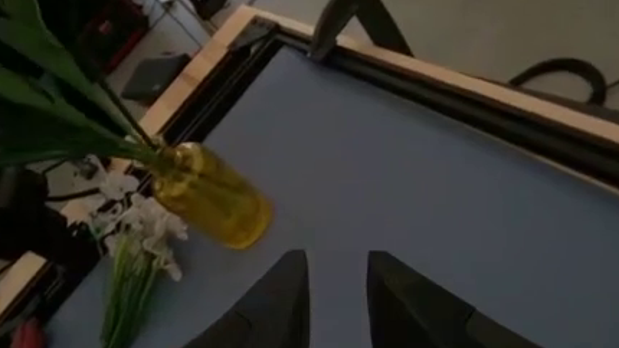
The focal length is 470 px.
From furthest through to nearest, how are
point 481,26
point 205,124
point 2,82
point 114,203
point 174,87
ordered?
point 481,26 > point 174,87 > point 205,124 > point 114,203 > point 2,82

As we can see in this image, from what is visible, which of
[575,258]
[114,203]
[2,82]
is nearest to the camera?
[2,82]

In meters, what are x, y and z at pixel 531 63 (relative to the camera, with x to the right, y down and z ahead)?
(0.661, -0.327, 1.420)

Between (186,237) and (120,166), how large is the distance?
0.814 ft

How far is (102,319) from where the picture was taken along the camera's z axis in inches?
19.35

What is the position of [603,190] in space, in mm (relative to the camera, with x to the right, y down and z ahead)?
(182, 10, 294)

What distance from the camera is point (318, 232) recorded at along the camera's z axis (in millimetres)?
399

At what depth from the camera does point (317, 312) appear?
0.356 meters

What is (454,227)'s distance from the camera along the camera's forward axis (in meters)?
0.334

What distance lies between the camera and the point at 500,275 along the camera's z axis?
0.299 m

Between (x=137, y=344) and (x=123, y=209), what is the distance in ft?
0.458

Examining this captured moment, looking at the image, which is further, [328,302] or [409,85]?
[409,85]

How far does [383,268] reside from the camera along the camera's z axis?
9.7cm

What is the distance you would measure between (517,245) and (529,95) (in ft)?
0.389

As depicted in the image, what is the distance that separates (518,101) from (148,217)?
1.148ft

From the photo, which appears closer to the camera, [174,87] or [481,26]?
[174,87]

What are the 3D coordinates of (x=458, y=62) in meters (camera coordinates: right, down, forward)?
(0.493, -0.369, 1.579)

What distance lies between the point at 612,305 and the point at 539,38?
139.9 cm

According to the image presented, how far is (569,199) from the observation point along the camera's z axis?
0.991 ft

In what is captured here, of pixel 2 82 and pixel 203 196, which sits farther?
pixel 203 196

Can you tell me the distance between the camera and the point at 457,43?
1.629 meters

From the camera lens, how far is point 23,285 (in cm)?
60.8

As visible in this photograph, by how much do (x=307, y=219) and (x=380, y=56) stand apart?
17.5 cm
